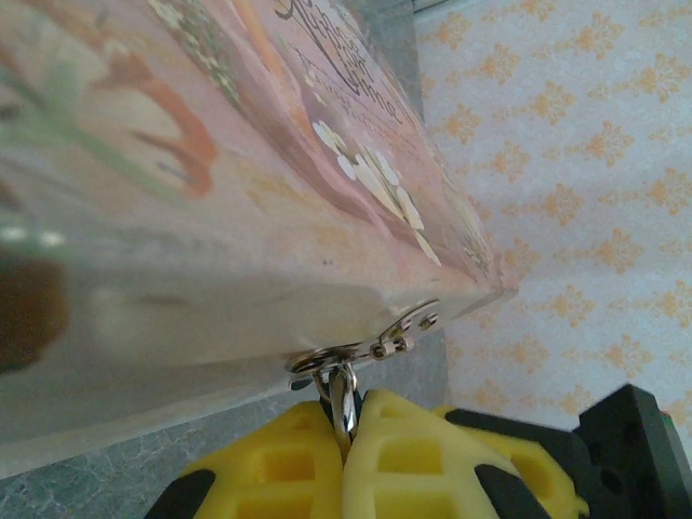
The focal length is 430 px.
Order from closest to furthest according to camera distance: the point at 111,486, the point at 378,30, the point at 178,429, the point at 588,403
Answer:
1. the point at 111,486
2. the point at 178,429
3. the point at 378,30
4. the point at 588,403

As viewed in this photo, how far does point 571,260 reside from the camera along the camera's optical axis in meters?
0.590

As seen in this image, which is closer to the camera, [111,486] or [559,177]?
[111,486]

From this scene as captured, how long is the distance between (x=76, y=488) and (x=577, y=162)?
63.6 centimetres

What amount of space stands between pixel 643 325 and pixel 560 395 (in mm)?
146

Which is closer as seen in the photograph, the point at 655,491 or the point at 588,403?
the point at 655,491

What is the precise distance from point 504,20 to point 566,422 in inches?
23.12

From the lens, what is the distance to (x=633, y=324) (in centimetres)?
56.1

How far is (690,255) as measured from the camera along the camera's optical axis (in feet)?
1.726

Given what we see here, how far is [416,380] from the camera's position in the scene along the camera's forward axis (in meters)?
0.486

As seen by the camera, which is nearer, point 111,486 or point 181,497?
point 181,497

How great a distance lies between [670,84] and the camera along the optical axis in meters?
0.523

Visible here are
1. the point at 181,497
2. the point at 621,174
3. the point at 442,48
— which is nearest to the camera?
the point at 181,497

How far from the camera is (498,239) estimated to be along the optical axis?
2.082 ft

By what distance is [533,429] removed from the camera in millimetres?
135

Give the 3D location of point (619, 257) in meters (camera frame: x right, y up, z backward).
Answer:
(0.372, 0.004, -0.563)

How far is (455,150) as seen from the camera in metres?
0.655

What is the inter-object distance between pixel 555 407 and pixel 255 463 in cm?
66.3

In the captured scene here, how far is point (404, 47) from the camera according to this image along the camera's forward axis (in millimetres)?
538

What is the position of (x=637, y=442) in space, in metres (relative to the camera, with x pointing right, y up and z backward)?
(0.089, -0.054, -0.126)

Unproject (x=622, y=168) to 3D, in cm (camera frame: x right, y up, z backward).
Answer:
(37.0, 12.1, -55.4)

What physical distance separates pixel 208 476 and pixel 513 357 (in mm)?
649

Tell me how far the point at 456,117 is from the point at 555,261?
0.259 m
